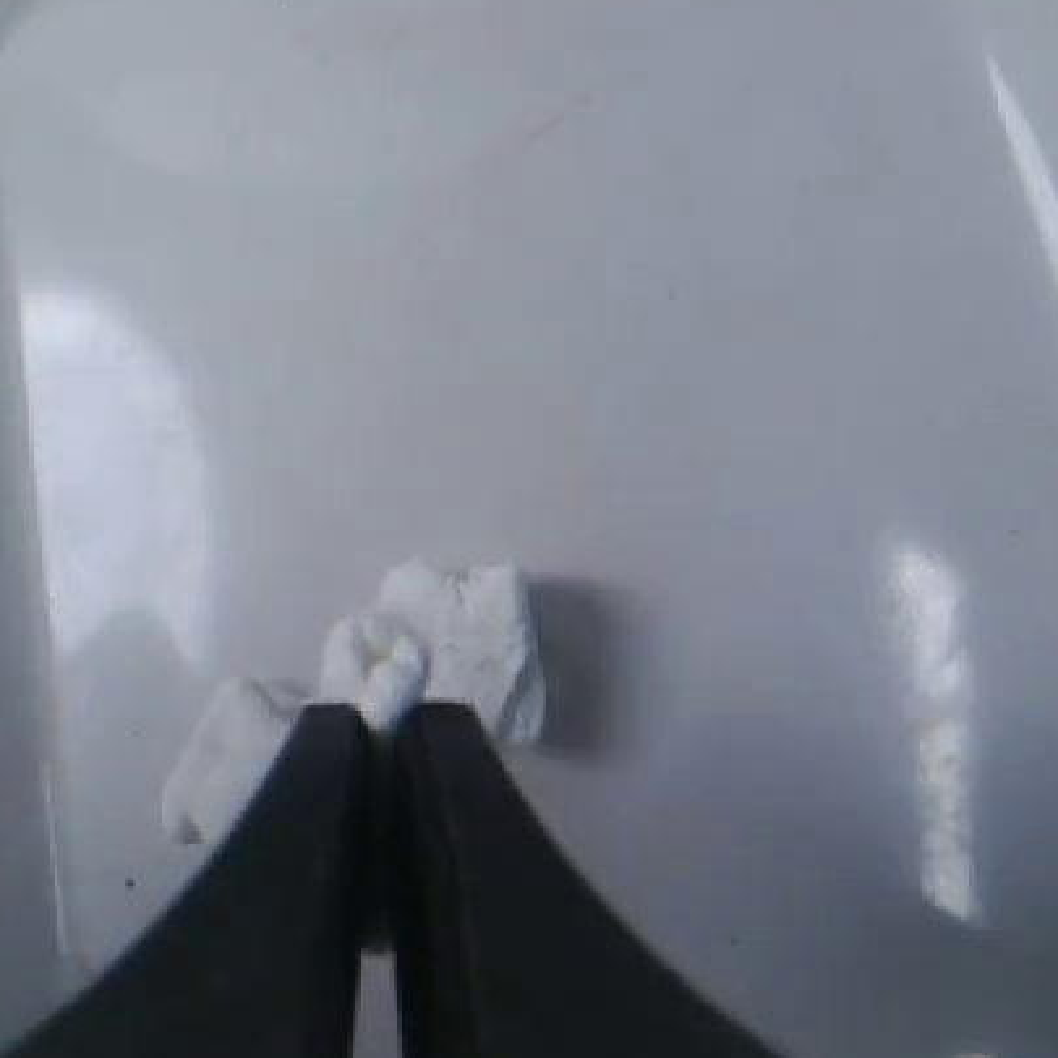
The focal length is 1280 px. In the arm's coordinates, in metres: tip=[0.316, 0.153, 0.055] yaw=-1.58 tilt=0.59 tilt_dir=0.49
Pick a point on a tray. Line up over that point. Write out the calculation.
Tray: pixel (714, 254)
Going straight down, the gripper lands at: (527, 746)
Offset right in the picture ≈ 0.028 m
Offset up in the picture ≈ 0.074 m
Picture right, in the arm's axes = (cos(yaw), sin(yaw)) = (cos(-1.58), sin(-1.58)) = (-0.009, -1.000)
Picture up, in the arm's axes = (-sin(yaw), cos(yaw)) = (1.000, -0.009)
Move = offset right × picture right + offset up × picture up = 0.028 × (-0.009, -1.000) + 0.074 × (1.000, -0.009) = (0.074, -0.029) m
Goal = tip + move = (0.316, 0.153) + (0.074, -0.029) = (0.390, 0.124) m
Distance to move = √(0.074² + (-0.029)²) = 0.079 m
Already lined up (within 0.02 m)? 0.079 ≥ 0.02, so no
